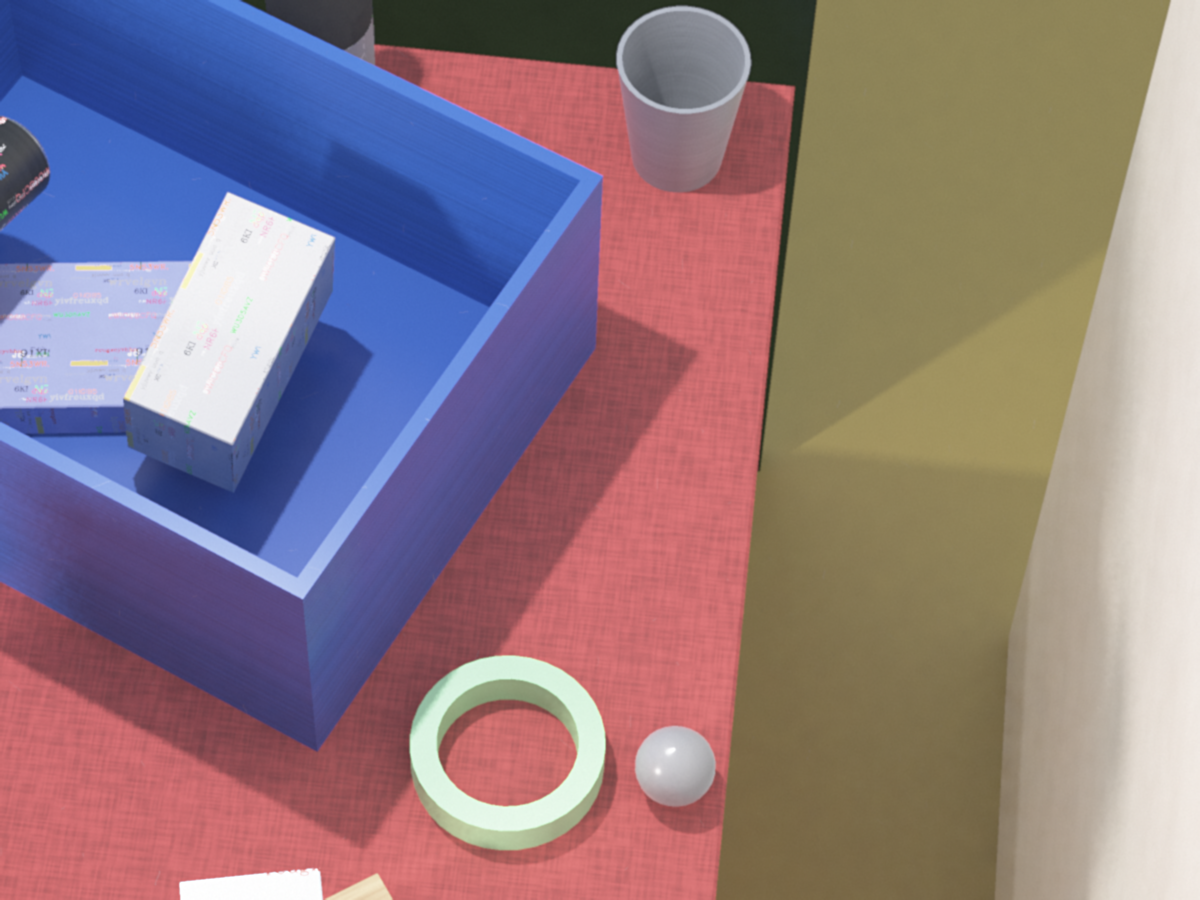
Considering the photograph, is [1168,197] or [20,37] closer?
[1168,197]

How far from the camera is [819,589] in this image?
9.089 ft

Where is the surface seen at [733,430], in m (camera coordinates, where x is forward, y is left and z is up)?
(2.051, -0.076, 0.011)

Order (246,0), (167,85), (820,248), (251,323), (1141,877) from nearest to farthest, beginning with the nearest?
(1141,877) → (251,323) → (167,85) → (246,0) → (820,248)

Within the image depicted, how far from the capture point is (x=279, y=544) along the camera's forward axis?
6.569 feet

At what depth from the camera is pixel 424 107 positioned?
195.6 cm

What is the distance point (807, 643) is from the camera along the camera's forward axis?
274.6 centimetres

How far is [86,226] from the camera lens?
211.0 cm

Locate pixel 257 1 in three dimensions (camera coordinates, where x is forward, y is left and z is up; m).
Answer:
(2.383, 0.226, 0.296)

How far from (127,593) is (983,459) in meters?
1.080

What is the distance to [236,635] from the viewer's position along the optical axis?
1874 mm

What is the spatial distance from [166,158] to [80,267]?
110mm

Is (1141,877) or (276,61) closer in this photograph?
(1141,877)

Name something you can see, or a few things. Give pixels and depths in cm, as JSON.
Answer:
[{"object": "ball", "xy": [675, 766], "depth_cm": 189.6}]

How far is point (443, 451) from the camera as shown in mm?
1898

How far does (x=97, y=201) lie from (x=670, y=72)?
34.5 centimetres

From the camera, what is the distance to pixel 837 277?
2920 mm

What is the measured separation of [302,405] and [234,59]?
0.651 ft
